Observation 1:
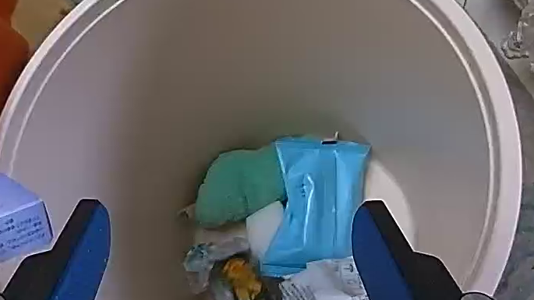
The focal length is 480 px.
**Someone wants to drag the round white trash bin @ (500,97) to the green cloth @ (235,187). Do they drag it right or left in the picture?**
left

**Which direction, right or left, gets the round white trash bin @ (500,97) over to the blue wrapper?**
left

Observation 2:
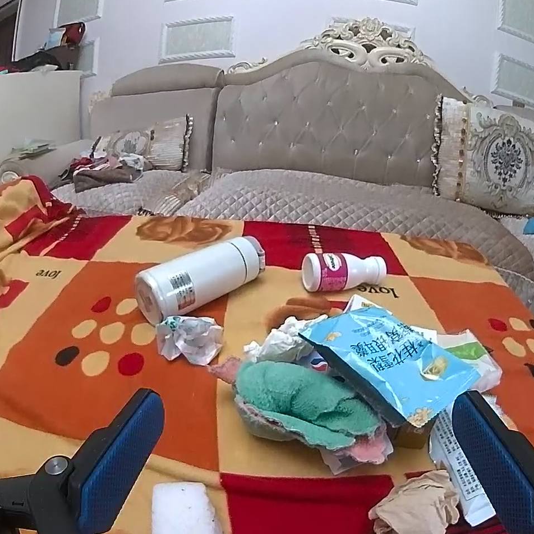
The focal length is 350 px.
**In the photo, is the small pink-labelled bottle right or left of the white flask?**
right

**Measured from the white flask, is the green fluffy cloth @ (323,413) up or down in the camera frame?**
down

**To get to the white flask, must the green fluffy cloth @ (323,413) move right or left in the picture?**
left

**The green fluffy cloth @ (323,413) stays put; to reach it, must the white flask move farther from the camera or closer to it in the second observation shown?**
closer

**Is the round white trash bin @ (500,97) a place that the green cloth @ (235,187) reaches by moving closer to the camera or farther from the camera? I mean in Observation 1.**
closer

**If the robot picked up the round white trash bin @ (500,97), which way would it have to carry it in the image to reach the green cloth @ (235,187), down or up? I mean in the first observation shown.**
down

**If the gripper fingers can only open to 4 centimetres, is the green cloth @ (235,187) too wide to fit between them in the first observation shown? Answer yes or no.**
yes

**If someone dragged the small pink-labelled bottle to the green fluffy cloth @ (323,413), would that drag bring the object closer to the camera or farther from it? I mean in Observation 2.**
closer

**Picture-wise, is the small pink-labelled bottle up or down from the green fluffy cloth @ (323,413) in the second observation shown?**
up

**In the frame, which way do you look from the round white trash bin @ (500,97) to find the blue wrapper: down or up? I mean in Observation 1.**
down

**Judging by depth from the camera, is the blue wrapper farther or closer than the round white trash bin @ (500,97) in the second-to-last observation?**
farther

